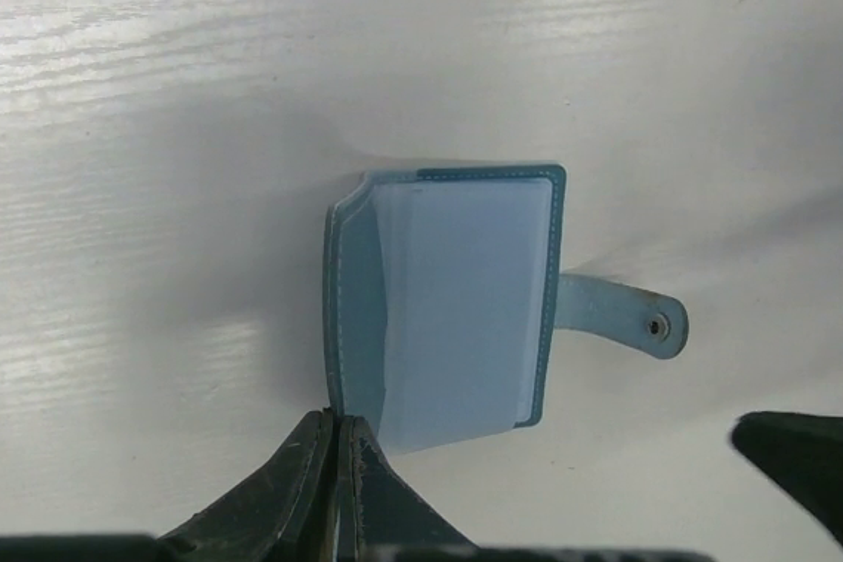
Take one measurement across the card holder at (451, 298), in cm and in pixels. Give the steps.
True size ≈ 9.3 cm
Opposite edges: (496, 167), (511, 427)
Apparent size = sqrt((511 - 496)^2 + (427 - 167)^2) = 260 px
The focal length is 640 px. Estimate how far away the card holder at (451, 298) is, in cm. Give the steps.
Depth = focal length * true size / apparent size = 640 * 9.3 / 260 = 22.9 cm
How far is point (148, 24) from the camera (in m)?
0.184
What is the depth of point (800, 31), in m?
0.235
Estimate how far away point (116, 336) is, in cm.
21.4
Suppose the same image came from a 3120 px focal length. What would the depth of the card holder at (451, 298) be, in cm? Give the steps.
Depth = focal length * true size / apparent size = 3120 * 9.3 / 260 = 111.6 cm
